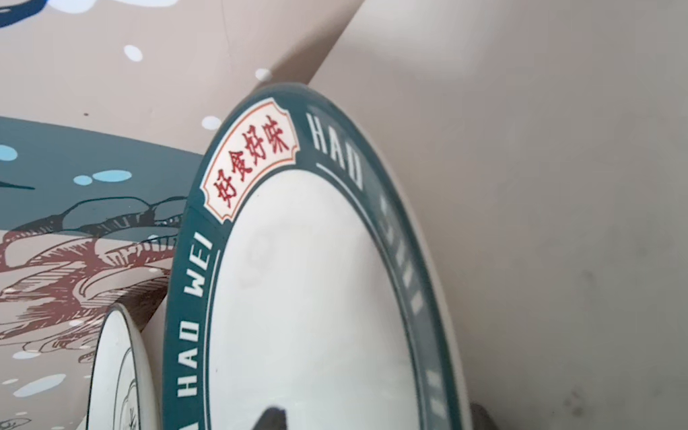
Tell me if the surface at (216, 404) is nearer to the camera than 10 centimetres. No.
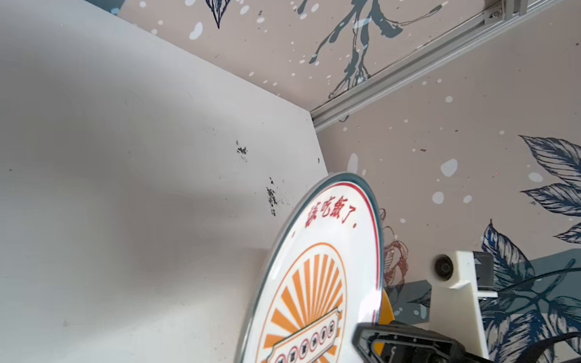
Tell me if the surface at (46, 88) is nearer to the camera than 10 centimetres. No.
